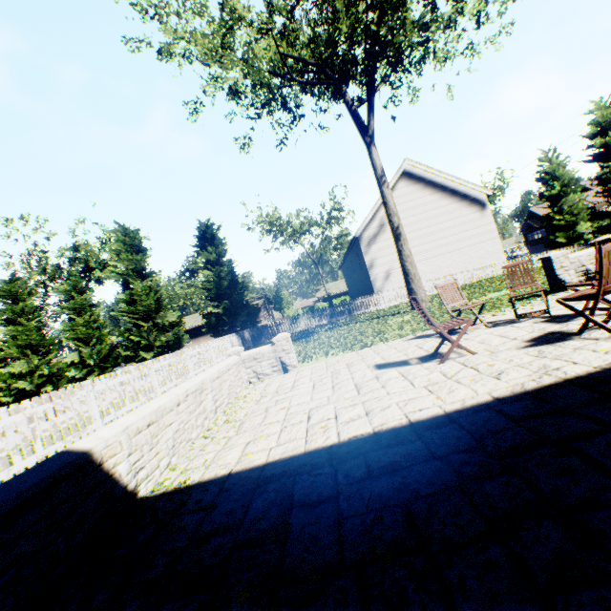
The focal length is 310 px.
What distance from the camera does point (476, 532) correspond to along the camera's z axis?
1654 mm

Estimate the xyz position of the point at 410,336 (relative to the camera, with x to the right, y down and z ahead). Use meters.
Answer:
(2.72, 0.80, 7.89)

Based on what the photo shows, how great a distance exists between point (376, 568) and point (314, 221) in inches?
1811

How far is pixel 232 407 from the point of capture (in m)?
6.13

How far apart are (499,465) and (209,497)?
2.47m

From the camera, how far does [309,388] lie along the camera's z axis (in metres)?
5.79

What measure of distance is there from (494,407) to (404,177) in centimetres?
2423

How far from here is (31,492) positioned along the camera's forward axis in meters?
2.25

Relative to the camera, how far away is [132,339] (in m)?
26.2

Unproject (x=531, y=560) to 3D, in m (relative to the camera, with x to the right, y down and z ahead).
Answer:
(1.05, 1.19, 1.42)

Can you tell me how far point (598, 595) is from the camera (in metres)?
1.21

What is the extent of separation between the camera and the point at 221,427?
5.00 m

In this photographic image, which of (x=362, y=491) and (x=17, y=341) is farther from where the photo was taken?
(x=17, y=341)

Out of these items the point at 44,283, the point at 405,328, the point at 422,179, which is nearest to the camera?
the point at 405,328

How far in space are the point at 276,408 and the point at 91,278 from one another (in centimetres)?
5026

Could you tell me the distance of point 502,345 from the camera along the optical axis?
4824mm

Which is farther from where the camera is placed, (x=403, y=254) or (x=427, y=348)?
(x=403, y=254)

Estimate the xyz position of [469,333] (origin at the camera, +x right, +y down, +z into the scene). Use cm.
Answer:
(336, 58, 627)

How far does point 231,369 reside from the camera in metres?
7.22

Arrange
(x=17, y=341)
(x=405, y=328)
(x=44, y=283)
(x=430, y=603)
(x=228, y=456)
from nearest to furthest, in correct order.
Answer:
(x=430, y=603)
(x=228, y=456)
(x=405, y=328)
(x=17, y=341)
(x=44, y=283)

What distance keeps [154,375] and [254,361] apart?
393 centimetres

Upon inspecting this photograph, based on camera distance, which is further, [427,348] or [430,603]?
[427,348]

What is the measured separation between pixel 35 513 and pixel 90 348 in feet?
96.1
